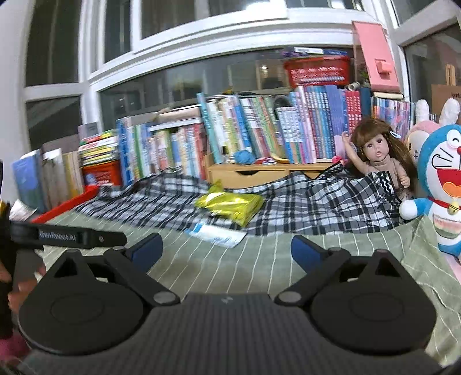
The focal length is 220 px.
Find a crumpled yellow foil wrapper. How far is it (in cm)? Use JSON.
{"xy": [230, 205], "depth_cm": 49.2}
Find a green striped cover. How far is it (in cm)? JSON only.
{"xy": [259, 259], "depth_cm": 34.8}
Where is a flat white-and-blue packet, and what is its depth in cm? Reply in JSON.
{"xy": [217, 234], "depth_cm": 43.4}
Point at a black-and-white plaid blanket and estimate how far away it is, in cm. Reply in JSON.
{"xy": [311, 202], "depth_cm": 54.9}
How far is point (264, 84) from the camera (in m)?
0.822
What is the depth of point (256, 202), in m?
0.515
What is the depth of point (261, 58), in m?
0.755
